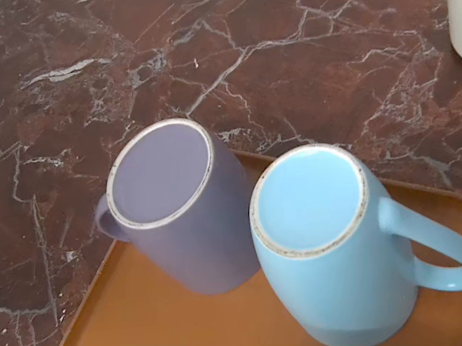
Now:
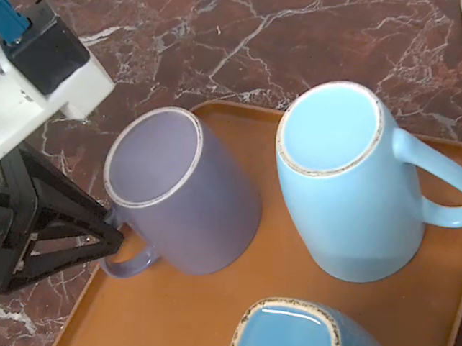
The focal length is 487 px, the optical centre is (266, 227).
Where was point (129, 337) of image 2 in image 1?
out of view
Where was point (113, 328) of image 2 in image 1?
out of view
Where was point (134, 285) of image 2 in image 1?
out of view
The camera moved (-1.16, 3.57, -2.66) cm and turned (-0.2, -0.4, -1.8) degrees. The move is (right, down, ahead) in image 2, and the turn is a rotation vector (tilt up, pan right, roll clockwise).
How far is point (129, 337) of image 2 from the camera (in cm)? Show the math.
Same point in image 1: out of view, so can't triangulate
Depth by eye ≈ 36.7 cm
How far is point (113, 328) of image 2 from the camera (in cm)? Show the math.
Same point in image 1: out of view, so can't triangulate
Depth by eye ≈ 37.5 cm
